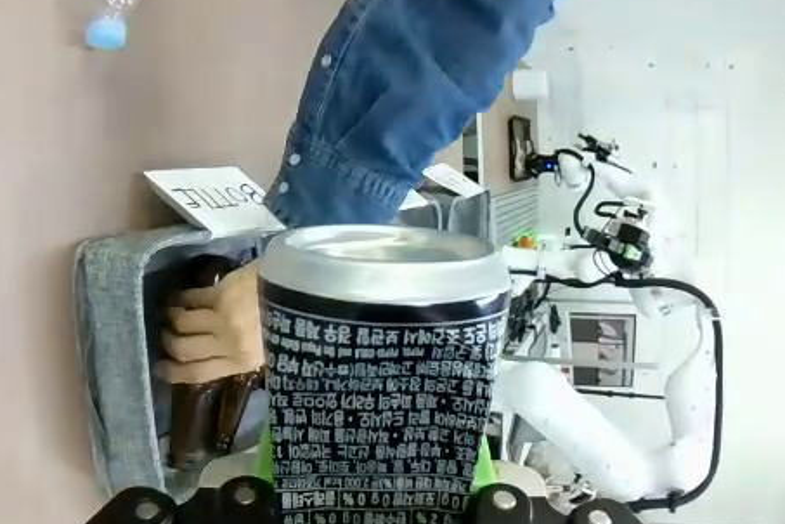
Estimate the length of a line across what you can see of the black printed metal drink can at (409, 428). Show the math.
Real span ≈ 3.9 cm
Edge pixels: (271, 428), (484, 428)
Span in pixels = 484 − 271 = 213 px
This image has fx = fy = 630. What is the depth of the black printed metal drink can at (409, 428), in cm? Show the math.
Depth = focal length × real span ÷ span in pixels = 630 × 3.9 ÷ 213 = 11.5 cm
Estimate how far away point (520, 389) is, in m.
1.15
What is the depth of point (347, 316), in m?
0.10
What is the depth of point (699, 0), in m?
2.96
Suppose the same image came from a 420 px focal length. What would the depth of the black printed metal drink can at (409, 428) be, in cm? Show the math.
Depth = focal length × real span ÷ span in pixels = 420 × 3.9 ÷ 213 = 7.7 cm
